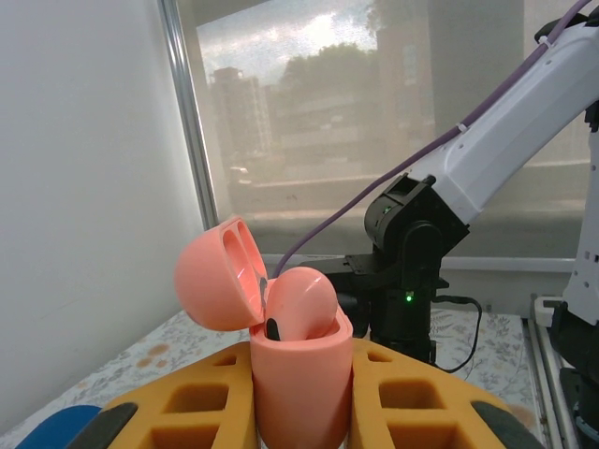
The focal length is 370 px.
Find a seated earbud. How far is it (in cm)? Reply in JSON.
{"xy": [300, 296], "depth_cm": 7.5}
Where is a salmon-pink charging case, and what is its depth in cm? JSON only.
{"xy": [302, 376], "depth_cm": 6.7}
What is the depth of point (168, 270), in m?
0.893
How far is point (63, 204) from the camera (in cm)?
66.9
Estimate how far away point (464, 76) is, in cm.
69.1
